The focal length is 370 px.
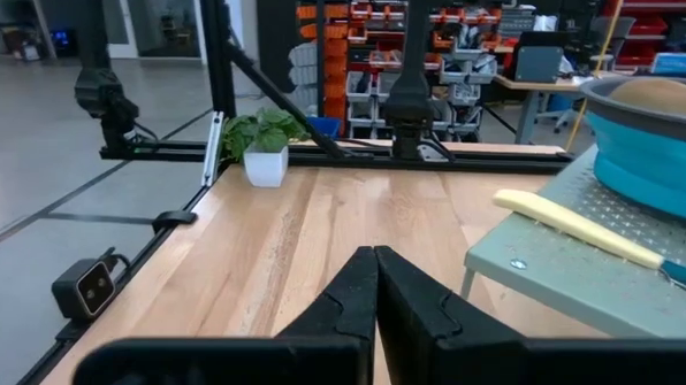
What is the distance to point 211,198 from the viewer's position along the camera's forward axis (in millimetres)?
629

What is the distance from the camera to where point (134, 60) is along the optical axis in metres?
5.28

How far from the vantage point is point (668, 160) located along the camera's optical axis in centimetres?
27.1

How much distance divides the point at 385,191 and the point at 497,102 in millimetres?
3666

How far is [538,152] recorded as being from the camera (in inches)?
32.51

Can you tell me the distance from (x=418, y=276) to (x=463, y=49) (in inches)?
91.61

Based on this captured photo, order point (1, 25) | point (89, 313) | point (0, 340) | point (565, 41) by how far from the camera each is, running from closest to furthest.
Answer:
point (89, 313) → point (0, 340) → point (565, 41) → point (1, 25)

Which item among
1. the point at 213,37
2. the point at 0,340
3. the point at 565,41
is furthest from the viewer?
the point at 565,41

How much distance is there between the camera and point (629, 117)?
278 millimetres

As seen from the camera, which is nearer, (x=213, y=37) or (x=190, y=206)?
(x=190, y=206)

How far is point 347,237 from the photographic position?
0.53 metres

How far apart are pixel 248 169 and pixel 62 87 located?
578.0 cm

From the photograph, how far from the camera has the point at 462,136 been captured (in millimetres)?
2391

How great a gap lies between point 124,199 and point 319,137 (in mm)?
2163

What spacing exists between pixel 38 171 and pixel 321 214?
3.11 metres

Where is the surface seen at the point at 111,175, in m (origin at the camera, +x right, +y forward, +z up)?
(-1.740, 2.736, 0.129)

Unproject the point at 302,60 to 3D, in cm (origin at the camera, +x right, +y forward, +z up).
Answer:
(-30.3, 274.1, 97.3)

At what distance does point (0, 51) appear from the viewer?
16.569 ft

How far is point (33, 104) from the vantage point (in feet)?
13.96

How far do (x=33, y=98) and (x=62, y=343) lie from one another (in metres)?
5.58

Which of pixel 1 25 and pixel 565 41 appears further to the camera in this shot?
pixel 1 25

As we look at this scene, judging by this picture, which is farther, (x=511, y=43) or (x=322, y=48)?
(x=322, y=48)

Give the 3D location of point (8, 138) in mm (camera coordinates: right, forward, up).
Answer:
(-3106, 3360, 502)
